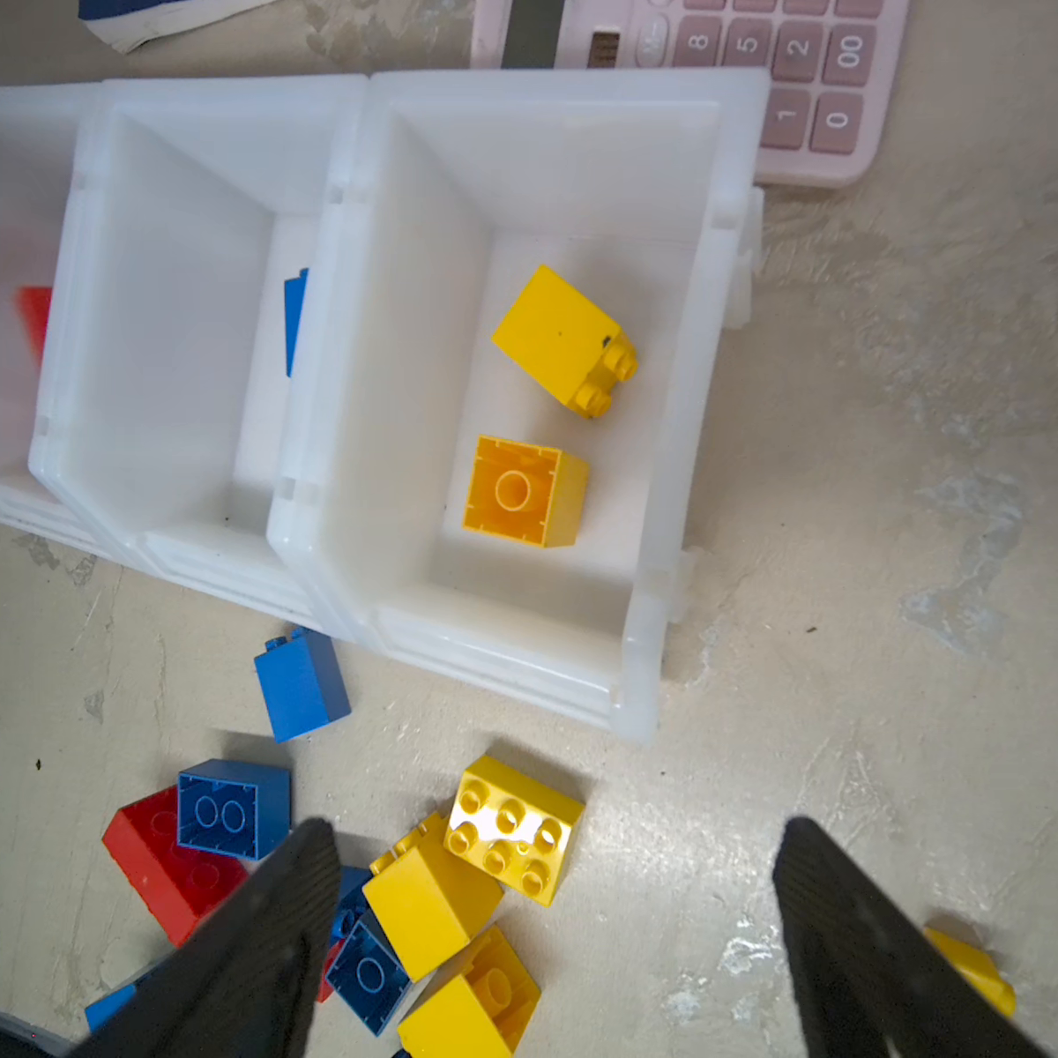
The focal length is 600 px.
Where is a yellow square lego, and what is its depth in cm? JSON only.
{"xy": [558, 336], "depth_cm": 21.0}
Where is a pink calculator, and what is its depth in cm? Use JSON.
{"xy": [828, 46], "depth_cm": 20.2}
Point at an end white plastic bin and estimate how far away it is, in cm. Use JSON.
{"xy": [587, 174], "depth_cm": 19.2}
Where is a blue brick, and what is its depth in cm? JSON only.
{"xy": [234, 799], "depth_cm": 28.1}
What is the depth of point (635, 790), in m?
0.235
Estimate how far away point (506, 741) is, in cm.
25.3
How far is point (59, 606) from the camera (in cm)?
34.2
